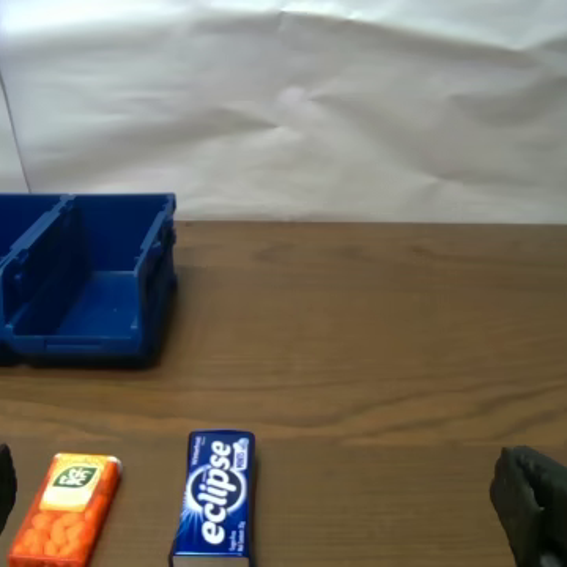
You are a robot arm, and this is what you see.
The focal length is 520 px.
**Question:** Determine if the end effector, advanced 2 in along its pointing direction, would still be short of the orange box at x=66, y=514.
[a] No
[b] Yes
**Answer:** [b]

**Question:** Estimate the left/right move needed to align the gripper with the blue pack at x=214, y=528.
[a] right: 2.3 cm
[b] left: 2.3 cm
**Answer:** [b]

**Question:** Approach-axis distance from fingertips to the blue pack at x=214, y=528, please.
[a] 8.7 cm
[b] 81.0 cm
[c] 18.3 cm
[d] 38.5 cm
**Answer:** [a]

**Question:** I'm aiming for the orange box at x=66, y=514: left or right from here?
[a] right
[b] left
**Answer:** [b]

